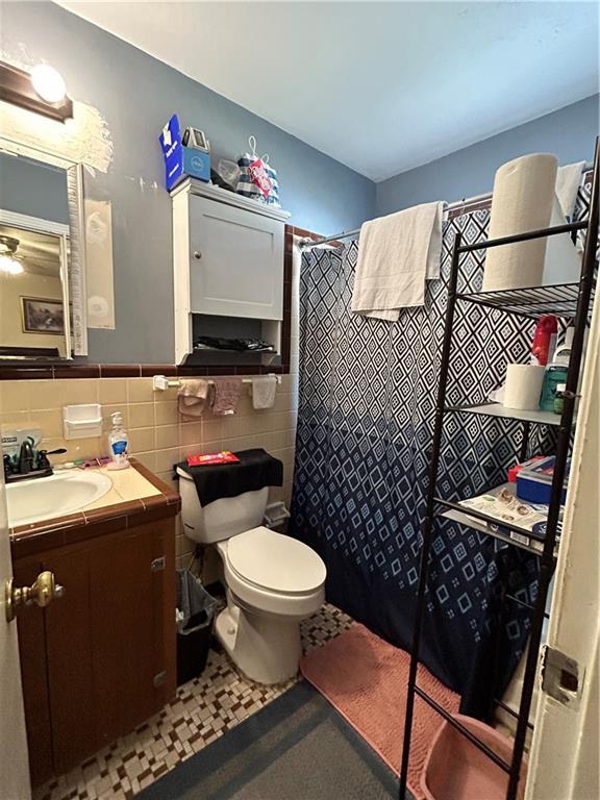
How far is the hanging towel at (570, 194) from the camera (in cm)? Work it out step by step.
Edge pixels: (577, 162), (566, 220)
Real size ≈ 17.7 cm
Size in pixels = √((577 - 566)² + (220 - 162)²) = 59 px
Focal length ≈ 360 px
Distance from the camera = focal length × real size / size in pixels = 360 × 17.7 / 59 = 108.0 cm
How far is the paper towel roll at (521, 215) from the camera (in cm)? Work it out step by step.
Edge pixels: (529, 154), (511, 290)
Real size ≈ 33.4 cm
Size in pixels = √((529 - 511)² + (290 - 154)²) = 137 px
Distance from the camera = focal length × real size / size in pixels = 360 × 33.4 / 137 = 87.8 cm
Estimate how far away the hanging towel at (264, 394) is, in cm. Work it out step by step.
Edge pixels: (264, 376), (264, 410)
Real size ≈ 18.2 cm
Size in pixels = 410 - 376 = 34 px
Distance from the camera = focal length × real size / size in pixels = 360 × 18.2 / 34 = 192.7 cm
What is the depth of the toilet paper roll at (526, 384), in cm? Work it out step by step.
Edge pixels: (523, 364), (523, 411)
Real size ≈ 12.1 cm
Size in pixels = 411 - 364 = 47 px
Distance from the camera = focal length × real size / size in pixels = 360 × 12.1 / 47 = 92.7 cm
